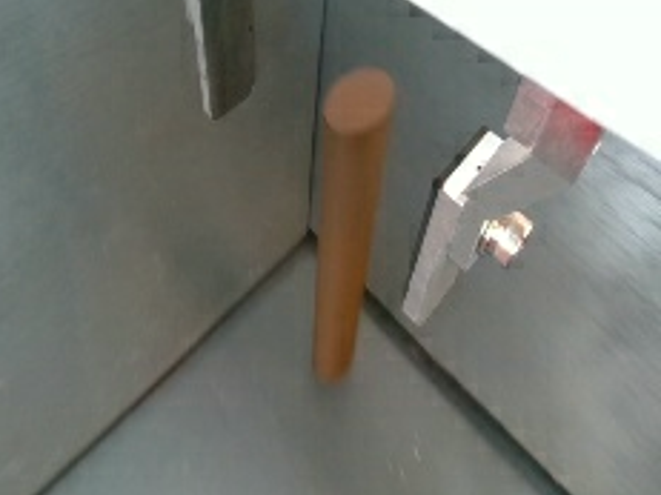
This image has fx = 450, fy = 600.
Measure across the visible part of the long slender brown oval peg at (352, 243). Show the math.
Physical size ~ 14.8 cm
Opposite edges: (347, 371), (360, 71)
Apparent size = sqrt((360 - 347)**2 + (371 - 71)**2) = 300 px
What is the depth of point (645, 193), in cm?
22.6
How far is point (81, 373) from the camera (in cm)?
25.8
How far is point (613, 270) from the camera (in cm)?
23.1
